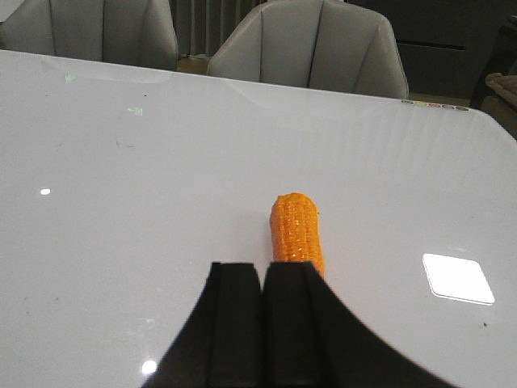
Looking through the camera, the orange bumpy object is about thirty-seven centimetres away.
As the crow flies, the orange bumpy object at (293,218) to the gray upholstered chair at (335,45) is seventy-five centimetres.
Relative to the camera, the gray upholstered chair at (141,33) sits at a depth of one hundred twelve centimetres.
